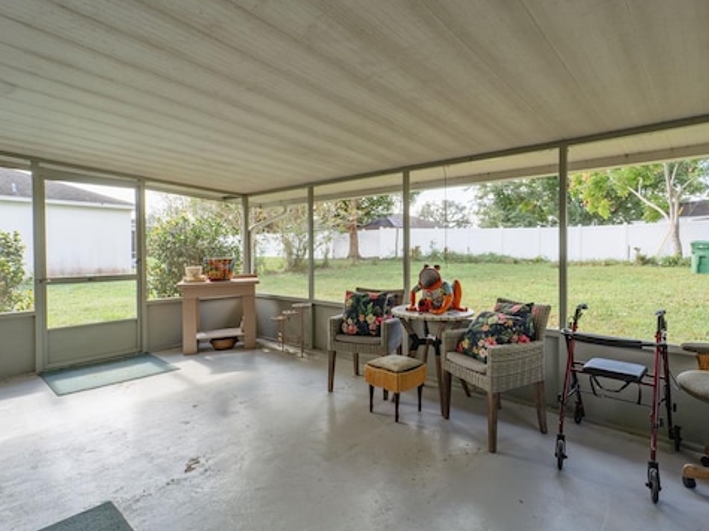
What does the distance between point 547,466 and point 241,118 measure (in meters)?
3.09

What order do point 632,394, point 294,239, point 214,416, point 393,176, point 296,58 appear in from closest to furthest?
point 296,58 → point 632,394 → point 214,416 → point 393,176 → point 294,239

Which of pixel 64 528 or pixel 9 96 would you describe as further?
pixel 9 96

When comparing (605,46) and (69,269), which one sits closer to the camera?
(605,46)

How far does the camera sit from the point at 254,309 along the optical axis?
5.58 meters

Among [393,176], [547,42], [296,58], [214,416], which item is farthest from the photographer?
[393,176]

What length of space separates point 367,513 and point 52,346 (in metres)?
4.31

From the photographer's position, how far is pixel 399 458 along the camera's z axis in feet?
7.73

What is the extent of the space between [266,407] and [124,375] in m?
1.95

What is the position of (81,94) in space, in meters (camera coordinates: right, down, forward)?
(-1.64, -1.04, 2.56)

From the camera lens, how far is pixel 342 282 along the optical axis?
614 cm

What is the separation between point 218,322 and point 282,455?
384 centimetres

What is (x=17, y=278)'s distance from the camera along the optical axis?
4393 mm

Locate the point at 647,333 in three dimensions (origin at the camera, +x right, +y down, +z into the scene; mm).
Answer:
(2675, 621, 3217)

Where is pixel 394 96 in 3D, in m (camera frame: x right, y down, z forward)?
(0.27, -1.05, 2.40)

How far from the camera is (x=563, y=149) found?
10.2ft

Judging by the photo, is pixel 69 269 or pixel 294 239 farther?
pixel 294 239

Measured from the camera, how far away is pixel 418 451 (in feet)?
8.01

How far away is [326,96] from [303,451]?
2.26m

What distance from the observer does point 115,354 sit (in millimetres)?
4996

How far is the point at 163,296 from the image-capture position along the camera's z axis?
5561 millimetres

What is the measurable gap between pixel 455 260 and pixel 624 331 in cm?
218

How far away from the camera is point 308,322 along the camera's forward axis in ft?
17.3
